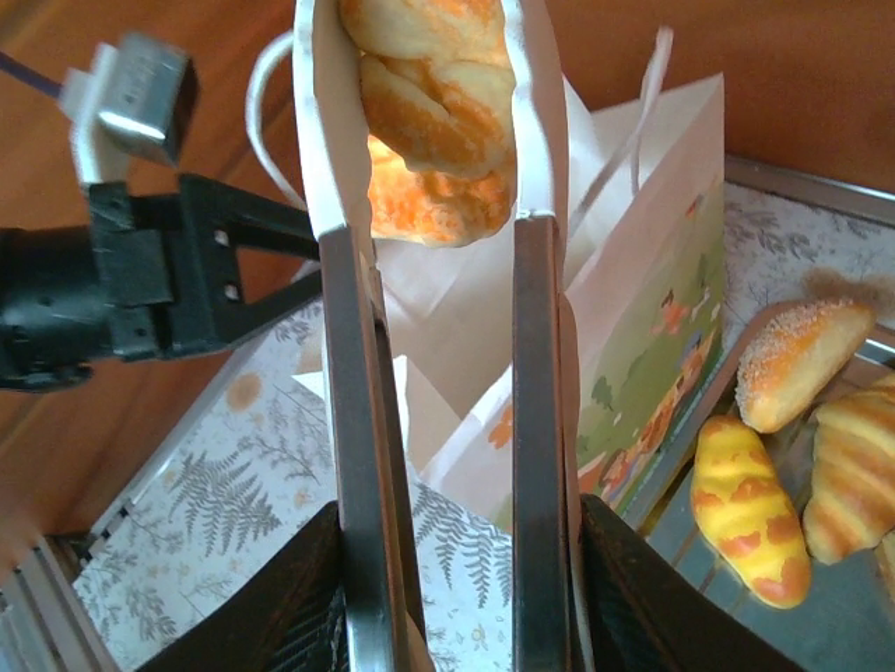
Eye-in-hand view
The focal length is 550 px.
### Left/right offset of the golden twisted toy pastry at <427, 112> with respect to the end effector? Use a full sentence.
The arm's lateral step to align the jaws with the golden twisted toy pastry at <427, 112> is 0.8 centimeters left.

### What up/down adjustment of the end effector, in its own frame, centers it on the golden twisted toy pastry at <427, 112>? Use a full sentence.
The up/down offset of the golden twisted toy pastry at <427, 112> from the tool axis, in the tool frame, is 6.2 centimeters up.

### If the end effector travels 20 centimeters straight along where it's pointed, does it stop short of the golden twisted toy pastry at <427, 112>? Yes or no?
No.

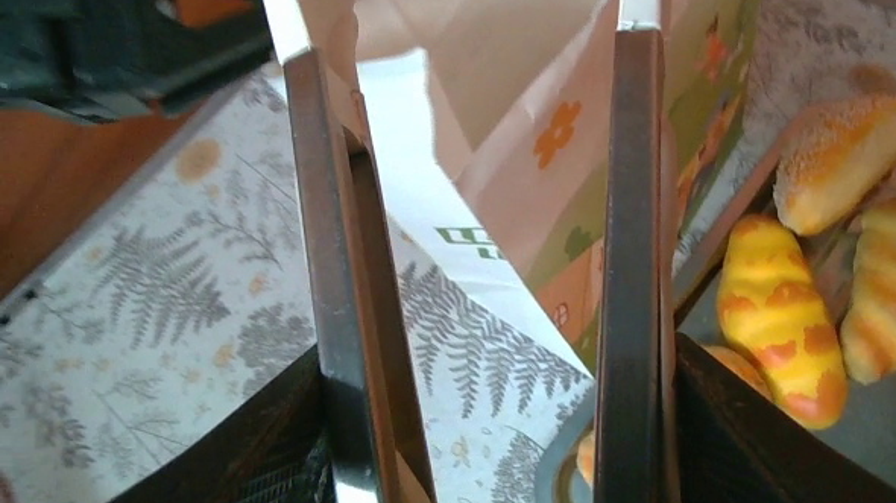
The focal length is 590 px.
### Left/right offset of the sesame bun with respect to the end effector? Use a full sentence.
The arm's lateral step to align the jaws with the sesame bun is 21.2 centimeters right.

### If the end effector travels 20 centimeters straight along where it's pointed, does it stop short of the sesame bun? Yes or no?
Yes.

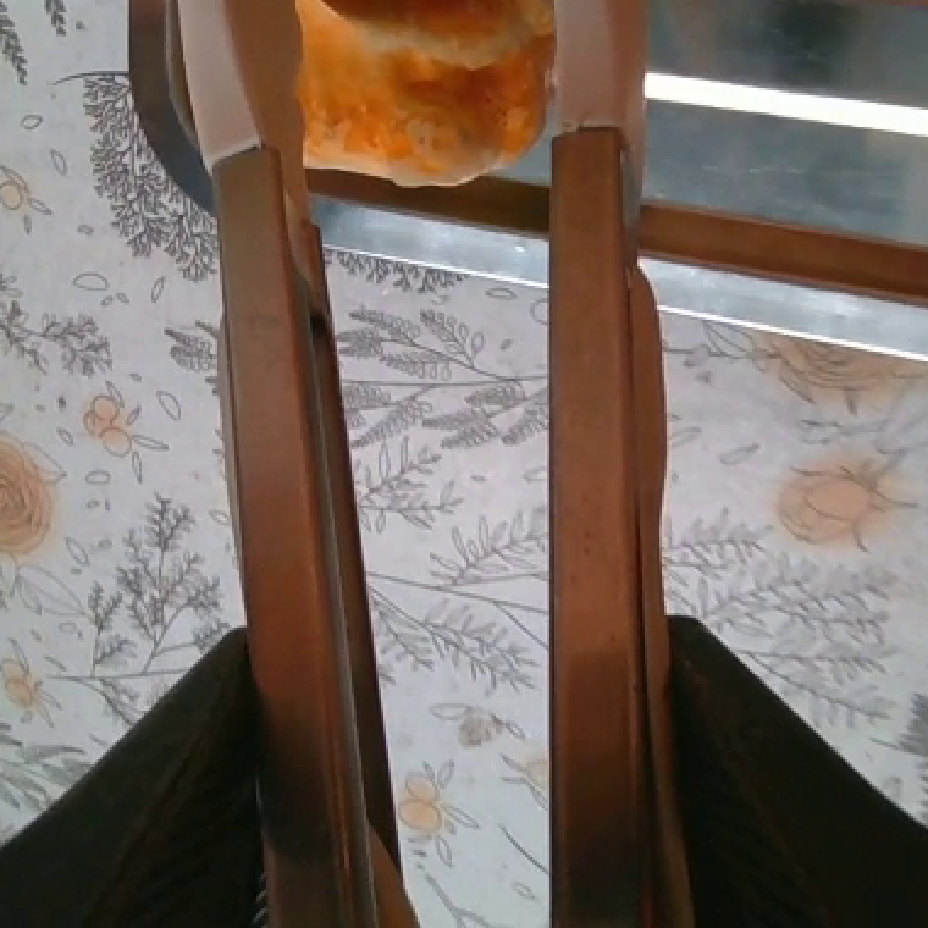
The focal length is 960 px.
### Left/right offset of the tray at <829, 260> with respect to the end effector? Use a full sentence.
The arm's lateral step to align the jaws with the tray at <829, 260> is 7.5 centimeters right.

### If the end effector travels 5 centimeters straight along where it's pointed, does it stop short of the tray at <829, 260>? Yes or no?
Yes.

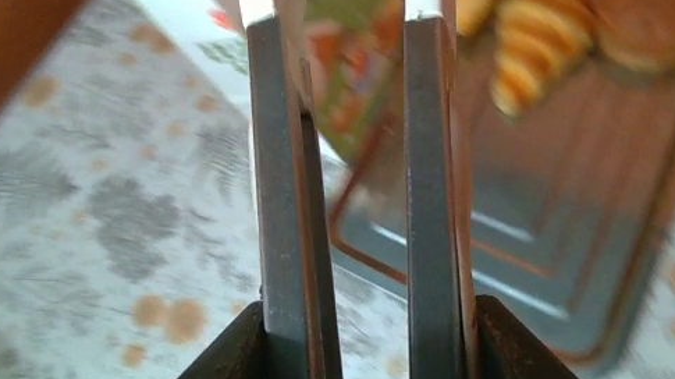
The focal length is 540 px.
### Left/right offset of the brown bun with respect to the end effector? Use a full sentence.
The arm's lateral step to align the jaws with the brown bun is 22.8 centimeters right.

### If the end effector travels 20 centimeters straight along where it's pointed, does it stop short of the glossy brown tray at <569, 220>? Yes or no?
Yes.

